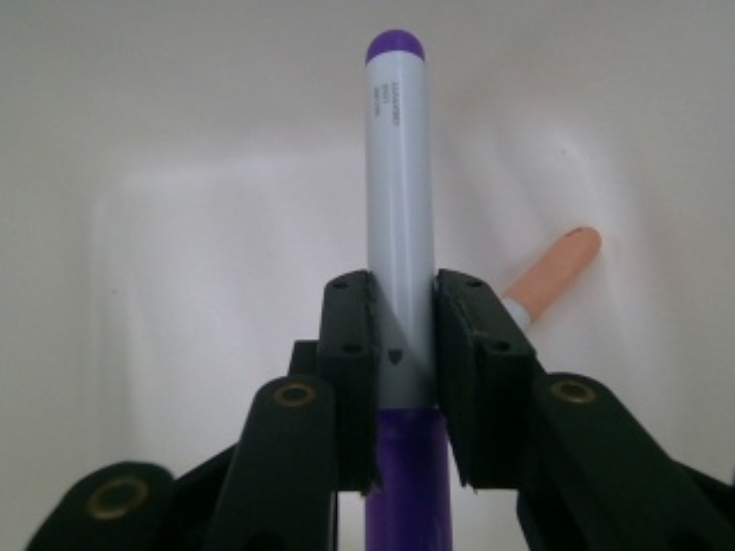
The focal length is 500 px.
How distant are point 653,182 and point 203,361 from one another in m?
0.190

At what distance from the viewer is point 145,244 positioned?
0.216 m

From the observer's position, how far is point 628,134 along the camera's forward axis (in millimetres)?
188

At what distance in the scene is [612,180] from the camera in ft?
0.680

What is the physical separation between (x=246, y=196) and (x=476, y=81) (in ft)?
0.350

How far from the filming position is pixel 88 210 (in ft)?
0.691

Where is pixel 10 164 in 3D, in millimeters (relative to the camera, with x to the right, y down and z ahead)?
(-127, -40, 174)

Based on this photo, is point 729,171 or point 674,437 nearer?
point 729,171

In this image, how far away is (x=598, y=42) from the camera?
0.167m

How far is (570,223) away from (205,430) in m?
0.178

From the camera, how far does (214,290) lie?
0.213 meters

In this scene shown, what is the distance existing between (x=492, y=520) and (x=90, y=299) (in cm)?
18.8

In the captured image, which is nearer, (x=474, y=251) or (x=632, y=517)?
(x=632, y=517)

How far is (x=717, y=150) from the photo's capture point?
0.158m

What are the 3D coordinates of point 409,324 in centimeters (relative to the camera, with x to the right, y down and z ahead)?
(0.8, 0.9, 9.5)

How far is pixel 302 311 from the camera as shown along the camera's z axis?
21.3 centimetres

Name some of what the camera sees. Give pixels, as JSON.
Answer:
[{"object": "purple marker", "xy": [396, 196]}]

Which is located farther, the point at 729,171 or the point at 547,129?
the point at 547,129
